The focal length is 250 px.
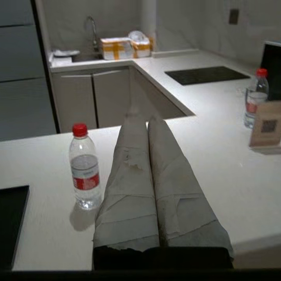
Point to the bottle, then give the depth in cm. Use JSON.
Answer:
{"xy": [84, 167], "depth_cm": 55.3}

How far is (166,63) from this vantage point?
1.90m

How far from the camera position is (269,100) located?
964mm

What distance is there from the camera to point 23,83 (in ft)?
5.95

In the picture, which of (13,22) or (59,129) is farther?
(59,129)

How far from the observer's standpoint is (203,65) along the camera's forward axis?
179.0 centimetres

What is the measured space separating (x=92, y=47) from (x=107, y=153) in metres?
1.90

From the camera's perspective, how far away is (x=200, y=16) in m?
2.04

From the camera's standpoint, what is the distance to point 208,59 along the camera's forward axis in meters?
1.92

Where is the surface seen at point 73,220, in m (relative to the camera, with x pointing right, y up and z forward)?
(-0.154, -0.187, 0.575)

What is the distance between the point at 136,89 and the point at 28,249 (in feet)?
5.71

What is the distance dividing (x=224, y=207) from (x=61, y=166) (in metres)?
0.47

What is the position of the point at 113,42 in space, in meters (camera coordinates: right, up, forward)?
(-0.215, 0.786, 2.010)

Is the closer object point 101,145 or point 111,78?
point 101,145

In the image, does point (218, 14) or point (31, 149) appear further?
point (218, 14)

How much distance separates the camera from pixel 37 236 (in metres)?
0.54

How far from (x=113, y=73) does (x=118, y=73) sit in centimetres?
4.1

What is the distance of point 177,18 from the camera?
1.99 metres

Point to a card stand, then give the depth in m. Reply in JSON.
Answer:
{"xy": [267, 124], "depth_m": 0.817}
